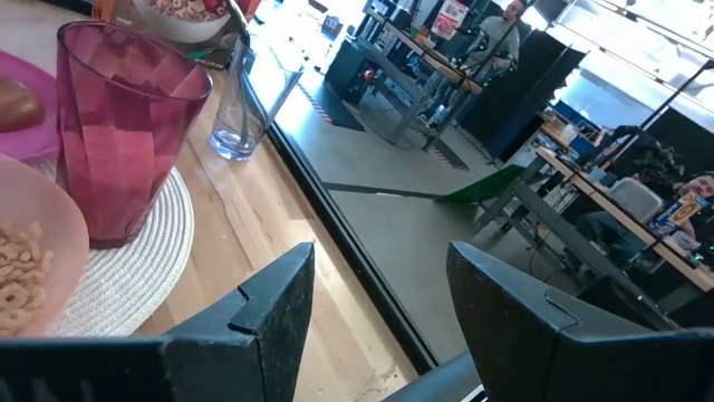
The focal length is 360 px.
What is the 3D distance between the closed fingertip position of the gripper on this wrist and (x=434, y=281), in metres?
2.08

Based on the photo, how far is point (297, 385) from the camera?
302 millimetres

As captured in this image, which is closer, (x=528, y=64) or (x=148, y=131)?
(x=148, y=131)

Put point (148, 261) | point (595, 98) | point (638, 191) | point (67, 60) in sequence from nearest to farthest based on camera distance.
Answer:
point (67, 60)
point (148, 261)
point (638, 191)
point (595, 98)

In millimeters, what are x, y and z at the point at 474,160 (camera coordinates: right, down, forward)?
(1482, -483, 4482)

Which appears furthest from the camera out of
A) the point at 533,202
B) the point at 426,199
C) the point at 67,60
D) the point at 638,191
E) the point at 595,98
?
the point at 595,98

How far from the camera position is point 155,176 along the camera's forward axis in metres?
0.27

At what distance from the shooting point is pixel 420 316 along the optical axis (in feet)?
5.89

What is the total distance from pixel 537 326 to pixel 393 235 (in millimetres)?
2195

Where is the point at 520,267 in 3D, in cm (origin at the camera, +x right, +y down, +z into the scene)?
(127.5, 51.9, 278.5)

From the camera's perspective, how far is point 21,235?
24.3 cm

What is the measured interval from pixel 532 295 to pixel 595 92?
4.86 m

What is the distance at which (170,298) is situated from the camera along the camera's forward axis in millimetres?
299

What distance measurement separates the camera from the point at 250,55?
0.41m

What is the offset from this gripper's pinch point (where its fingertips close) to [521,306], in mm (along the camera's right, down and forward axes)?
(23, 3, -36)

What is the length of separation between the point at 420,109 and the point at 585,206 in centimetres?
162.0

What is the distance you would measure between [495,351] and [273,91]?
1.343ft

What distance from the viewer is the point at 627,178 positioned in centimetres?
214.8

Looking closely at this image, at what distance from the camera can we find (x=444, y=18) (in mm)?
3389

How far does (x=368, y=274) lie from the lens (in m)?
0.44

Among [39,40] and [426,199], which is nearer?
[39,40]

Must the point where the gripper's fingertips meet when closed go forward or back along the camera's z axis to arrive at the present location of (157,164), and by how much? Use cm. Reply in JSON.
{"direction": "forward", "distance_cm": 15.5}

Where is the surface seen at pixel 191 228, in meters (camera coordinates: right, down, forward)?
(-0.161, 0.029, 0.362)

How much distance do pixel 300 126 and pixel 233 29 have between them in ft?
6.90

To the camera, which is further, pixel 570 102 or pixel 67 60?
pixel 570 102

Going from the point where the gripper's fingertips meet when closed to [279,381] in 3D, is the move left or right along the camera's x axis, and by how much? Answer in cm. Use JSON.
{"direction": "left", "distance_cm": 2.5}

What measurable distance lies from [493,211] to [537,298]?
293.4 centimetres
